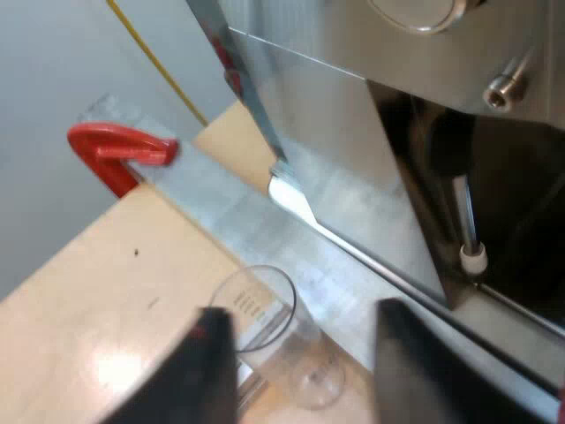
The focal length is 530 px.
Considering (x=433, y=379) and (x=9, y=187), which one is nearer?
(x=433, y=379)

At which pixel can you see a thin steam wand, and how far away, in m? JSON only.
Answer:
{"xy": [466, 221], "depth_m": 0.260}

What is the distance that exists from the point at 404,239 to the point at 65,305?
345 mm

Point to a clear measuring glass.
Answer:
(269, 322)

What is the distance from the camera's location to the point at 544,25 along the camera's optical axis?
5.18 inches

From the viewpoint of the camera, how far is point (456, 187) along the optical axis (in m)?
0.24

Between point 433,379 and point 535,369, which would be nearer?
point 433,379

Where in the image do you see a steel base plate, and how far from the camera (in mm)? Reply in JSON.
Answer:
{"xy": [265, 221], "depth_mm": 400}

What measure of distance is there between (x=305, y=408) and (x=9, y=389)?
272 millimetres

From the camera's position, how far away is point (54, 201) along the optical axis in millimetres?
936

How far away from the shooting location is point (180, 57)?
3.464 feet

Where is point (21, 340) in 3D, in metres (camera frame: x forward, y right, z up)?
(0.492, -0.244, -0.105)

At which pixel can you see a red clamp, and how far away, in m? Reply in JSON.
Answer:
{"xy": [115, 155], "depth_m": 0.511}

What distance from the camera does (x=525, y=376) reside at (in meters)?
0.27

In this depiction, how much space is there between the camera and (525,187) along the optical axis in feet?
0.97

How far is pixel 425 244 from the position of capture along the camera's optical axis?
27.7 cm

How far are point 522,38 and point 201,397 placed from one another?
11.8cm

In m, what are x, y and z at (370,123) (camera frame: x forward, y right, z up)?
(0.228, 0.034, 0.044)

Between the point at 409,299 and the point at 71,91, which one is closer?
the point at 409,299

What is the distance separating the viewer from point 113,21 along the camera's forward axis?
92.3 cm

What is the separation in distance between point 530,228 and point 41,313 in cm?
42.5

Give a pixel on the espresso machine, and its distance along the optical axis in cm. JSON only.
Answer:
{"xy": [353, 132], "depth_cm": 24.6}
